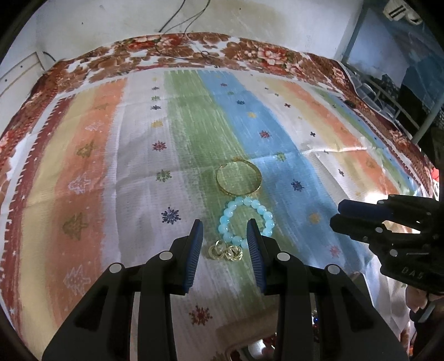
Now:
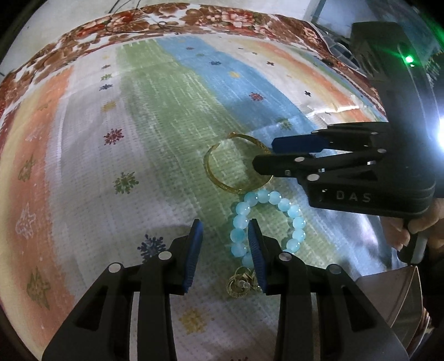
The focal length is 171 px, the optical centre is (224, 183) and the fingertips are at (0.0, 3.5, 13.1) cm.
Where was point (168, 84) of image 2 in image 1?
[202, 116]
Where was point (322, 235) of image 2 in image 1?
[287, 238]
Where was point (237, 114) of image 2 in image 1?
[245, 146]
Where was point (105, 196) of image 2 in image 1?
[148, 180]
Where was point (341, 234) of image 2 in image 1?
[305, 241]
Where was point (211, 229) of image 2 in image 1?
[209, 213]
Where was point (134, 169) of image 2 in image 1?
[170, 169]
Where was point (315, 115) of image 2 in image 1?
[311, 152]
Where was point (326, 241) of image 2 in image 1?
[290, 243]
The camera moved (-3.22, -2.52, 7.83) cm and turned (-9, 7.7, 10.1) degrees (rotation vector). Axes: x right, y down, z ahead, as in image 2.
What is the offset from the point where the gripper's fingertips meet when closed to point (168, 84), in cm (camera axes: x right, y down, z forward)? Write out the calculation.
Same point in image 1: (202, 116)
Lens distortion: too large to triangulate
Estimated depth ≈ 19.9 cm
Right of the camera ≈ -7.8 cm
Down from the camera ≈ -13.8 cm
Offset = (right, down, depth) - fingertips = (-7.8, -13.8, 19.9) - (0.0, 3.5, 13.1) = (-7.8, -17.3, 6.8) cm
Between the fingers? no
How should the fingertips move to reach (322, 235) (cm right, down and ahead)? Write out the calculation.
Same point in image 1: (287, 238)
Lens distortion: too large to triangulate
Estimated depth ≈ 13.8 cm
Right of the camera ≈ 9.3 cm
Down from the camera ≈ 5.0 cm
Offset = (right, down, depth) - fingertips = (9.3, 5.0, 13.8) - (0.0, 3.5, 13.1) = (9.3, 1.5, 0.7) cm
Between the fingers? no
